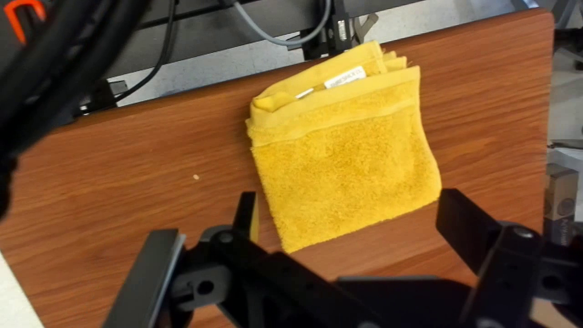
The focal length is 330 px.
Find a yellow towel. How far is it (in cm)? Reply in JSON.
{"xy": [348, 168], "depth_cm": 34.6}
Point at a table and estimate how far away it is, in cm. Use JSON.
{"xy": [119, 191], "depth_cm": 31.8}
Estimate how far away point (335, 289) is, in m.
0.081
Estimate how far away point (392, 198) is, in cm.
35.9
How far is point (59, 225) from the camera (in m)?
0.315
